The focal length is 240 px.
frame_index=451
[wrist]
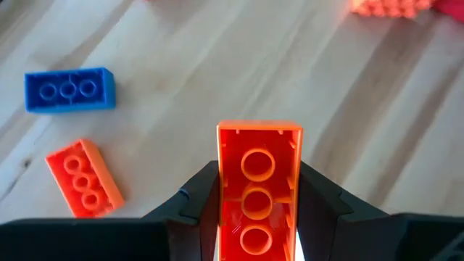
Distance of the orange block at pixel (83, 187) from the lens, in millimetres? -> I'd estimate 188 mm.
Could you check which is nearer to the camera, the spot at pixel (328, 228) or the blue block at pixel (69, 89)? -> The spot at pixel (328, 228) is closer.
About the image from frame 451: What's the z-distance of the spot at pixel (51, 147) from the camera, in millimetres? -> Somewhere near 206 mm.
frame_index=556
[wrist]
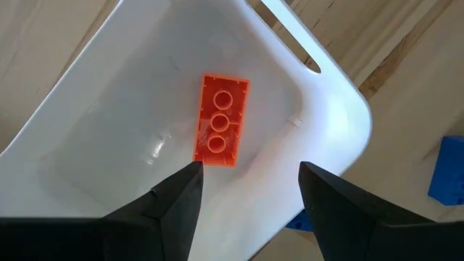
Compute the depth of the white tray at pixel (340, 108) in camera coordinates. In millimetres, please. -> 134 mm or so.
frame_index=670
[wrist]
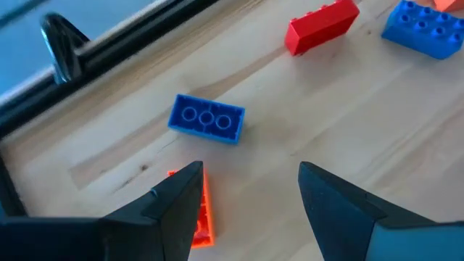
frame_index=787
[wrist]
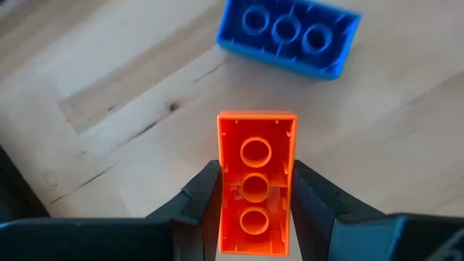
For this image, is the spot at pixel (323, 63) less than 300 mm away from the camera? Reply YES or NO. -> YES
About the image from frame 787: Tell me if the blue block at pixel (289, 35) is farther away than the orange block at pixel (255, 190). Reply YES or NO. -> YES
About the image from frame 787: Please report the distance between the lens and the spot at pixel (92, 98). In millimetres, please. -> About 144 mm from the camera.
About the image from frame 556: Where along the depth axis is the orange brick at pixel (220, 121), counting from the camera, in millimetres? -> Roughly 164 mm.
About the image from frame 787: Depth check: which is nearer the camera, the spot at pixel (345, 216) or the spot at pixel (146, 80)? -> I'd say the spot at pixel (345, 216).
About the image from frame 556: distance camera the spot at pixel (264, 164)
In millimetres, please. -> 195 mm from the camera.
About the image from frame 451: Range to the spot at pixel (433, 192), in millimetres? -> Around 222 mm.
